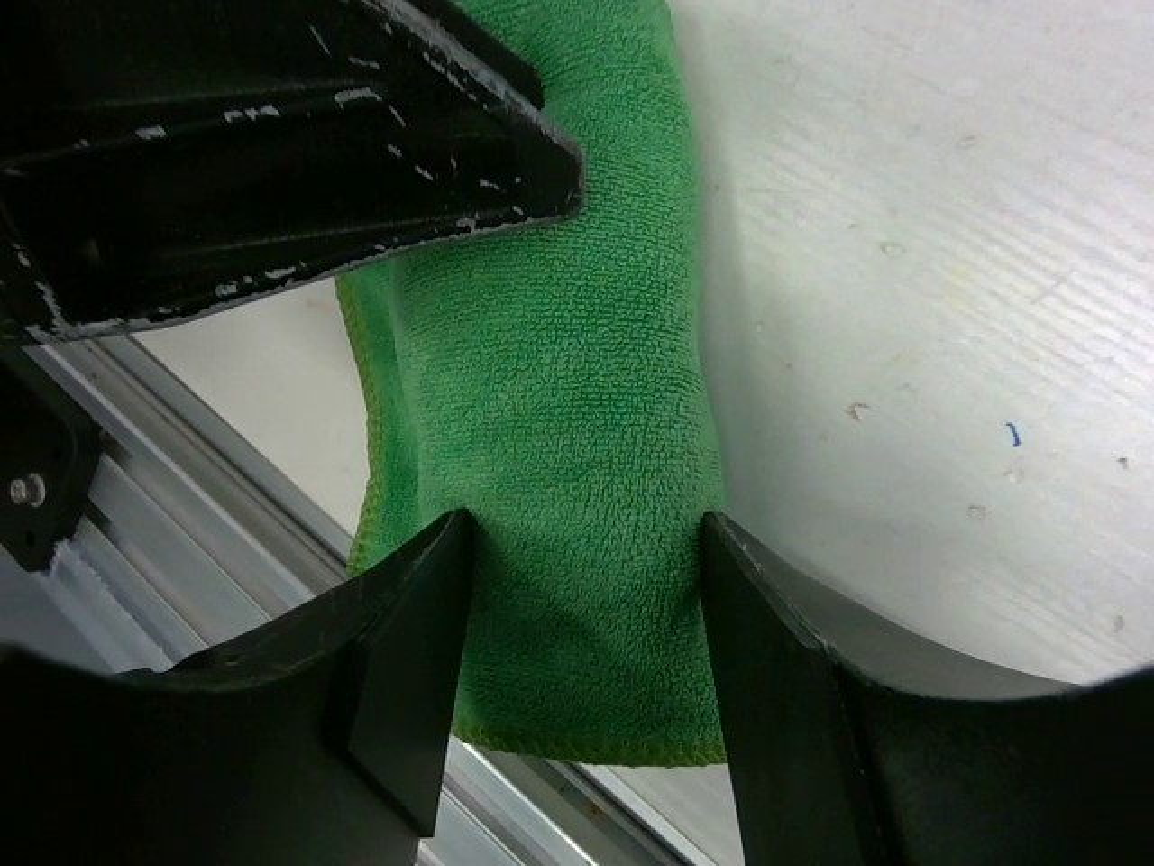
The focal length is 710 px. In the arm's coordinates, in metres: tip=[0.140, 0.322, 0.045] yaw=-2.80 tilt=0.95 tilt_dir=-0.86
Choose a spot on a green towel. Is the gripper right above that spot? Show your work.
Green towel: at (531, 365)
Going straight down, the gripper lands at: (584, 529)
Gap right in the picture: about -0.004 m
Gap up in the picture: about 0.033 m
Picture right, in the arm's axes = (cos(yaw), sin(yaw)) = (cos(-2.80), sin(-2.80)) = (-0.942, -0.335)
Picture up, in the arm's axes = (-sin(yaw), cos(yaw)) = (0.335, -0.942)
Move = gap right * picture right + gap up * picture up = -0.004 * (-0.942, -0.335) + 0.033 * (0.335, -0.942) = (0.015, -0.030) m
Goal = tip + move = (0.140, 0.322) + (0.015, -0.030) = (0.155, 0.292) m
Distance to move = sqrt(0.015^2 + (-0.030)^2) = 0.034 m
Lined up (within 0.02 m)? 0.034 >= 0.02, so no
